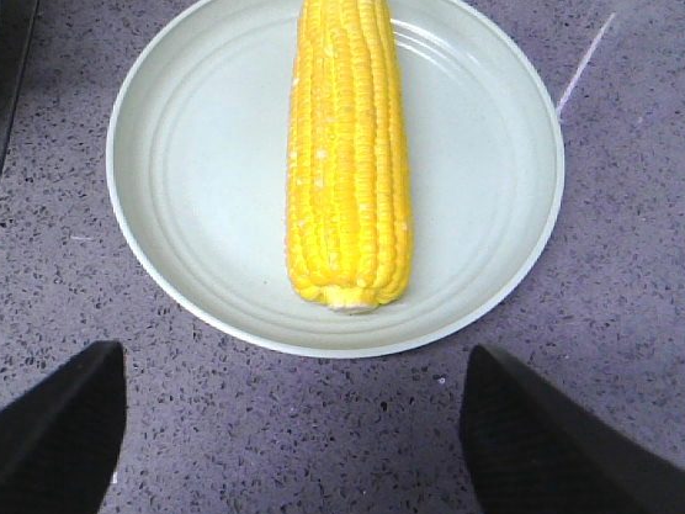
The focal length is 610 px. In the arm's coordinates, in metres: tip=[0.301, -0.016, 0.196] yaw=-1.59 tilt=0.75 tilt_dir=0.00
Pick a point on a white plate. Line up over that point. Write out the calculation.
White plate: pixel (197, 128)
Spot straight below the gripper: (297, 433)
Offset right in the picture ~ -0.050 m
Offset up in the picture ~ 0.135 m
Picture right, in the arm's axes = (cos(yaw), sin(yaw)) = (cos(-1.59), sin(-1.59)) = (-0.019, -1.000)
Picture up, in the arm's axes = (-sin(yaw), cos(yaw)) = (1.000, -0.019)
Move = offset right * picture right + offset up * picture up = -0.050 * (-0.019, -1.000) + 0.135 * (1.000, -0.019) = (0.136, 0.047) m
Goal = tip + move = (0.301, -0.016) + (0.136, 0.047) = (0.437, 0.031) m
Length of the move = sqrt(0.136**2 + 0.047**2) = 0.144 m
Lined up before the move (within 0.02 m)? 0.144 >= 0.02, so no
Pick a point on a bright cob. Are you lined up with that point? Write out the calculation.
Bright cob: pixel (348, 178)
Spot straight below the gripper: (297, 433)
Offset right in the picture ~ 0.017 m
Offset up in the picture ~ 0.089 m
Picture right, in the arm's axes = (cos(yaw), sin(yaw)) = (cos(-1.59), sin(-1.59)) = (-0.019, -1.000)
Picture up, in the arm's axes = (-sin(yaw), cos(yaw)) = (1.000, -0.019)
Move = offset right * picture right + offset up * picture up = 0.017 * (-0.019, -1.000) + 0.089 * (1.000, -0.019) = (0.089, -0.019) m
Goal = tip + move = (0.301, -0.016) + (0.089, -0.019) = (0.390, -0.035) m
Length of the move = sqrt(0.089**2 + (-0.019)**2) = 0.091 m
Lined up (within 0.02 m)? 0.091 >= 0.02, so no
